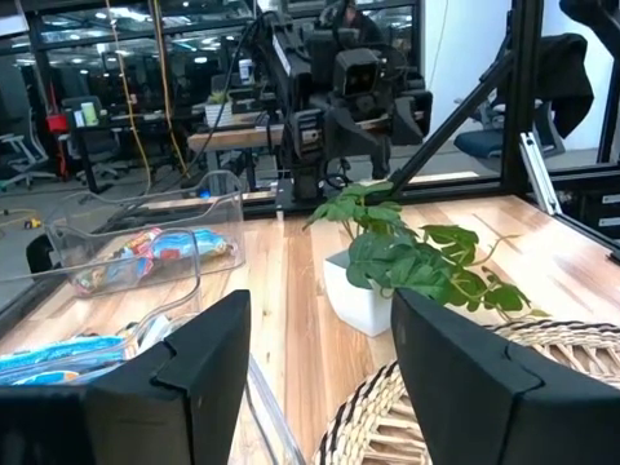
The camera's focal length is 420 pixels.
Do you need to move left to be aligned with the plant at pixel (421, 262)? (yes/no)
No
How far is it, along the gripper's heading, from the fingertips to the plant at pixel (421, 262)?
Approx. 212 mm.
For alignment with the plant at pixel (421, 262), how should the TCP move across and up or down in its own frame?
Right 98 mm, down 79 mm.
